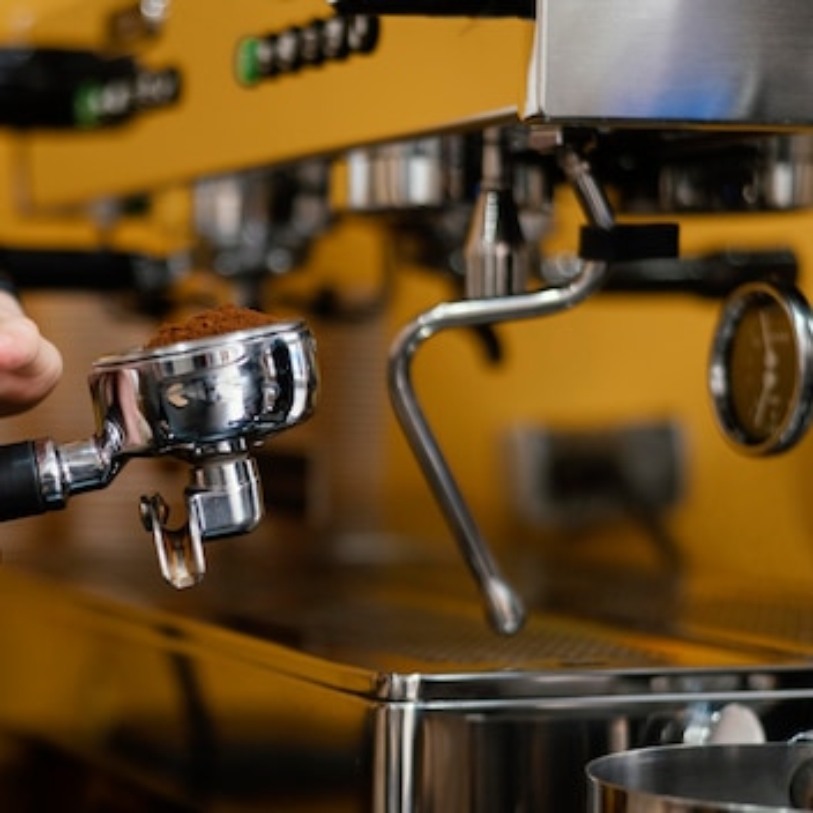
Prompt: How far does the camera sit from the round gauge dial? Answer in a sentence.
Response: The estimated depth of the round gauge dial from the camera is 1.3 meters.

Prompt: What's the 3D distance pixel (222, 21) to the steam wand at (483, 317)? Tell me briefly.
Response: Pixel (222, 21) and the steam wand at (483, 317) are 0.3 meters apart.

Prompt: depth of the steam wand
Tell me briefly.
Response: The steam wand is at a depth of 1.3 meters.

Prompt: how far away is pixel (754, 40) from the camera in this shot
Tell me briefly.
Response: Pixel (754, 40) sits 1.2 meters from the camera.

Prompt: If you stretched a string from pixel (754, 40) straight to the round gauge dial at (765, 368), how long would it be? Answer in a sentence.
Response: The round gauge dial at (765, 368) lies at a distance from pixel (754, 40) of about 0.2 meters.

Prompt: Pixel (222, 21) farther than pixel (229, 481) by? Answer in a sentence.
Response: The depth offset of pixel (222, 21) relative to pixel (229, 481) is 0.4 meters.

